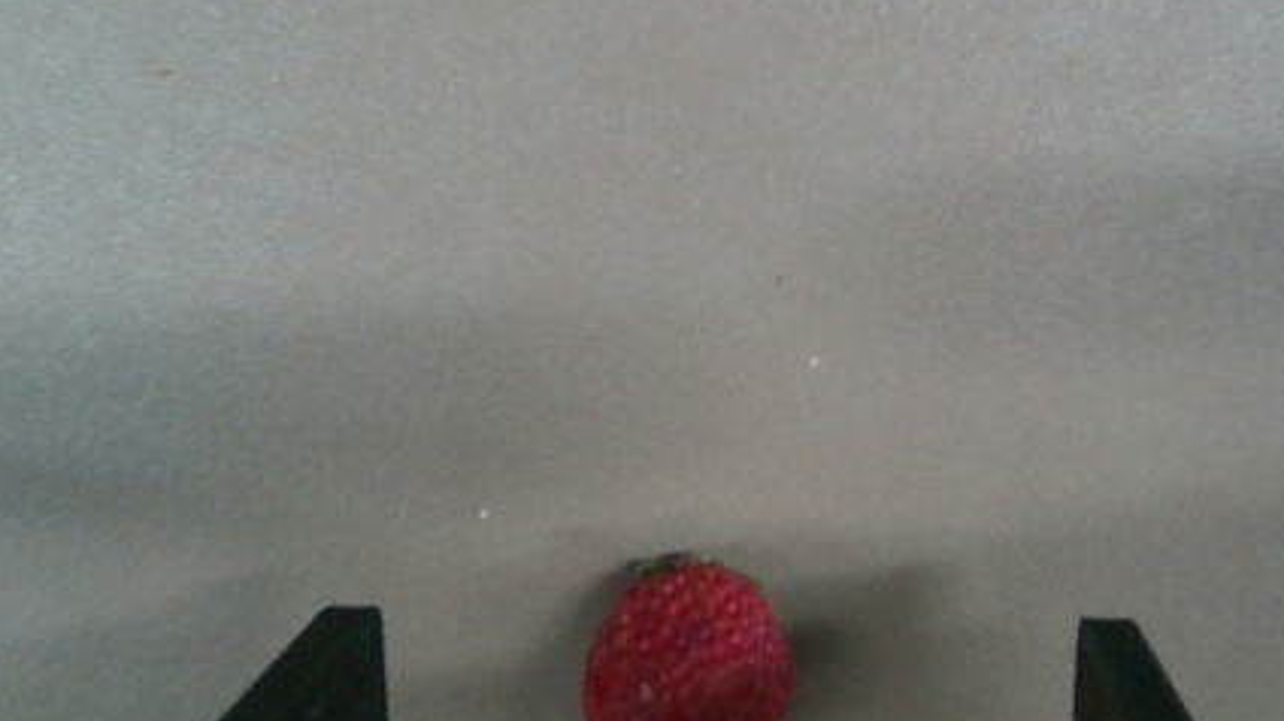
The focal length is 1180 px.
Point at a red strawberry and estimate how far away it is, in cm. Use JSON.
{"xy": [691, 667], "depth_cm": 16.9}
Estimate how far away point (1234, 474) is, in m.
0.192
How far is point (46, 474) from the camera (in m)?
0.180
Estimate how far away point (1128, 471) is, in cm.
19.0
